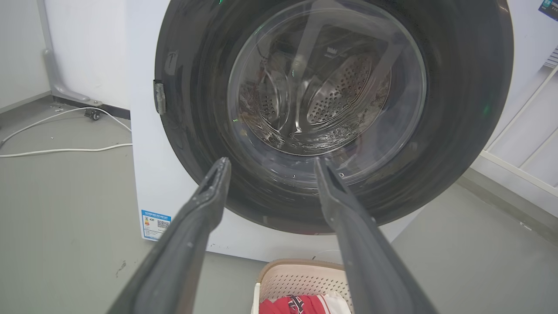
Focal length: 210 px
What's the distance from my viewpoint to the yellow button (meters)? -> I don't see a yellow button.
Would point (447, 222) be farther from the viewpoint than point (144, 175)? -> yes
Find the laundry basket and give the pixel. -> (301, 275)
Is point (291, 229) in excess of 0.34 m from the lens? -> yes
